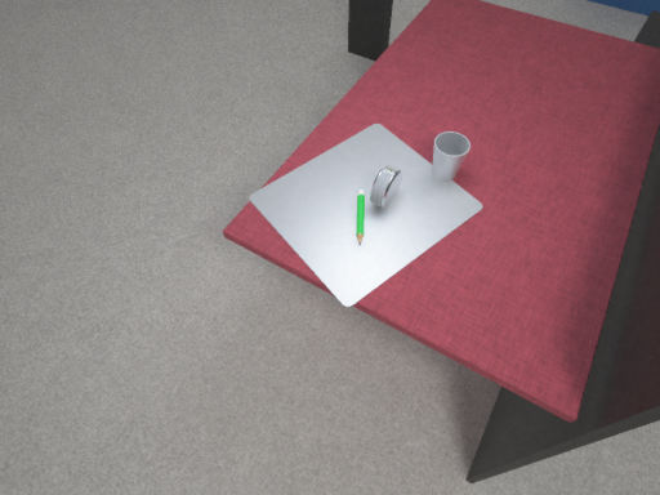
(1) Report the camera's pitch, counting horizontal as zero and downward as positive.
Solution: 57°
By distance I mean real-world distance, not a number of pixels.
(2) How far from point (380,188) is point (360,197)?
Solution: 0.07 meters
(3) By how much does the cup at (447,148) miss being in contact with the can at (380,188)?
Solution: 0.08 meters
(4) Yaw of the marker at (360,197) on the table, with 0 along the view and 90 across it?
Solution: 5°
